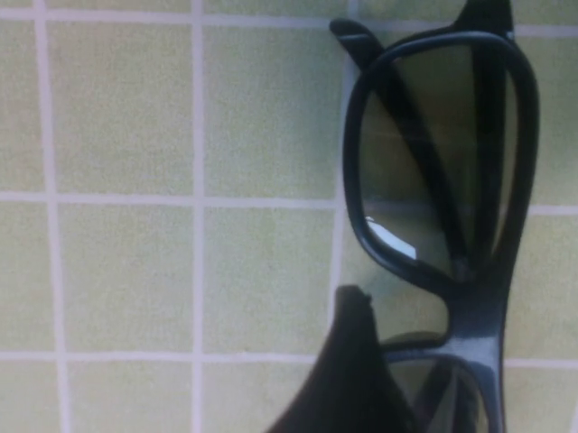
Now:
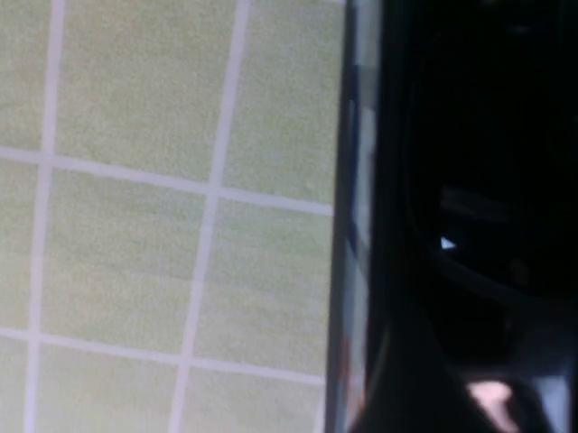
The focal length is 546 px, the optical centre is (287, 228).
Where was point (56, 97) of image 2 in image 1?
out of view
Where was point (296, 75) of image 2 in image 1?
out of view
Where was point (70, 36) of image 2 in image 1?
out of view
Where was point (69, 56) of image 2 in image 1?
out of view
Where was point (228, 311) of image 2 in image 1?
out of view
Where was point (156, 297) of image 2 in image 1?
out of view
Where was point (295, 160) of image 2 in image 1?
out of view
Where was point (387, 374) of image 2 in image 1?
on the gripper
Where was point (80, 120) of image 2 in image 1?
out of view
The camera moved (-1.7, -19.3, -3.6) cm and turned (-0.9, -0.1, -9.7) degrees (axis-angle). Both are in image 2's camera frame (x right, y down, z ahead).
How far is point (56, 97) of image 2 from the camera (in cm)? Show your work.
In image 1: out of view, so can't triangulate
Estimated depth ≈ 13.1 cm
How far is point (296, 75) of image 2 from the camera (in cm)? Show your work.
In image 1: out of view, so can't triangulate
Estimated depth ≈ 13.2 cm
